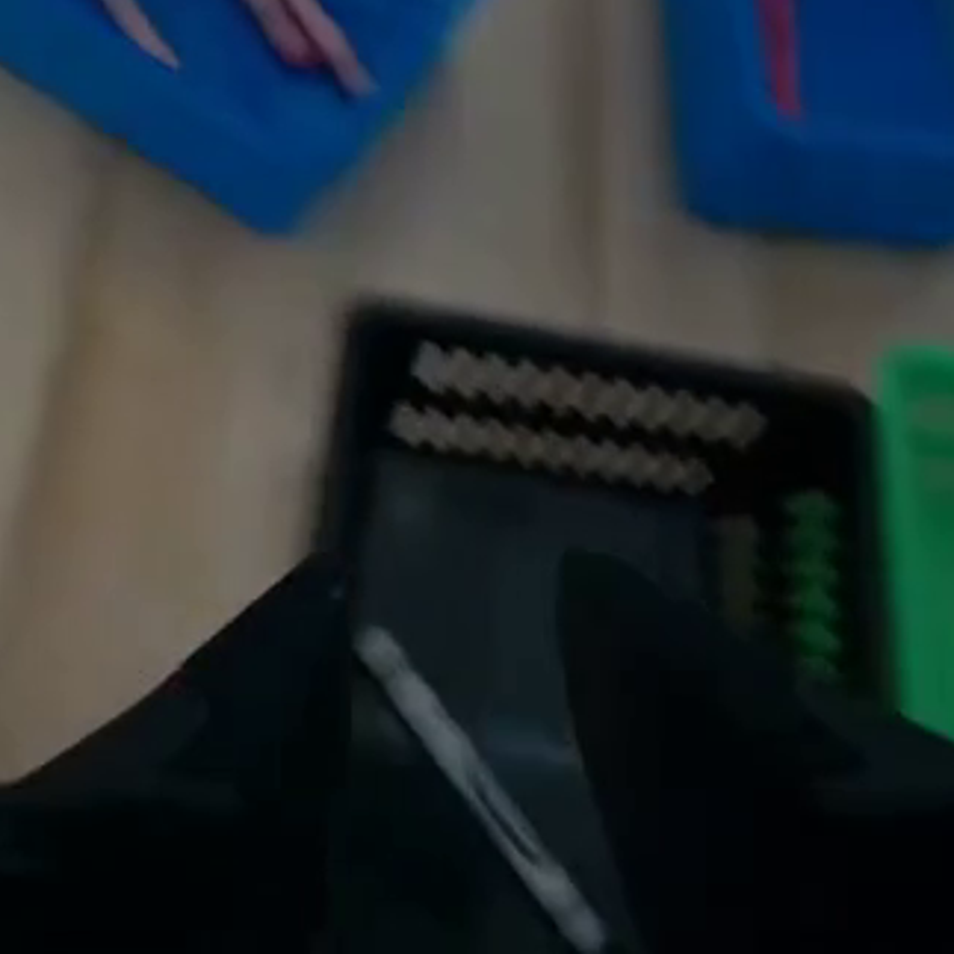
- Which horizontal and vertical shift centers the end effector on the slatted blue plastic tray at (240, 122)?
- 3.9 centimeters to the left / 4.8 centimeters up.
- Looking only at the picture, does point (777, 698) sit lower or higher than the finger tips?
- Lower.
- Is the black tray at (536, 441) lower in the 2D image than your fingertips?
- No.
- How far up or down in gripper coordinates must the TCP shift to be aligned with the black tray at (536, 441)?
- 2.2 centimeters down.
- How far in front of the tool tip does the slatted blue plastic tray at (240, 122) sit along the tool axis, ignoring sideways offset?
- 10.6 centimeters.
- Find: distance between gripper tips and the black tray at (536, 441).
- 11.5 centimeters.
